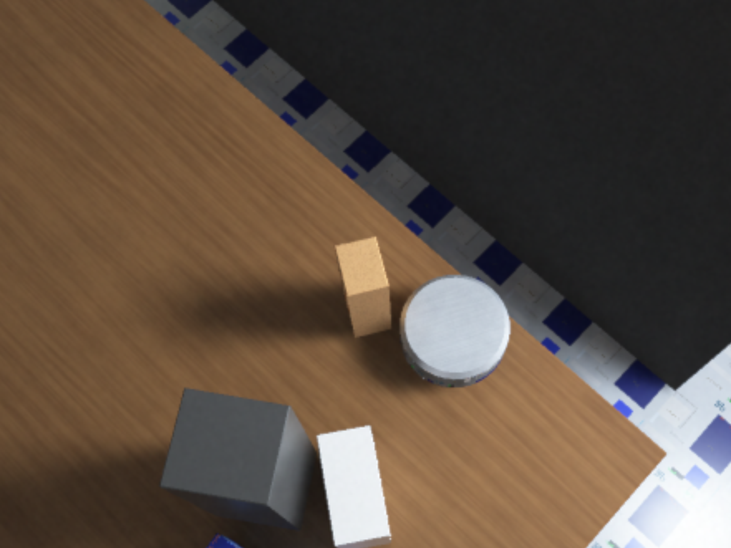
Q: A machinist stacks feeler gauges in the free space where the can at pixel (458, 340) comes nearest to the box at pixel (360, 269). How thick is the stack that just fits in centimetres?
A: approx. 0.8 cm
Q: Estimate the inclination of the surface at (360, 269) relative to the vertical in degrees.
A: approx. 90 deg
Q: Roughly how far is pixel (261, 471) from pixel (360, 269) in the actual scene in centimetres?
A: approx. 17.3 cm
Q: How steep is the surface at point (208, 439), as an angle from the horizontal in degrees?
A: approx. 0 deg
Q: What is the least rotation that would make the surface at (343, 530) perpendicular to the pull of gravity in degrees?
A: approx. 0 deg
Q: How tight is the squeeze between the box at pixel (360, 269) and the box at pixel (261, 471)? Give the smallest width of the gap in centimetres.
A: approx. 9.7 cm
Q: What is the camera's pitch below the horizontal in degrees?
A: approx. 69 deg
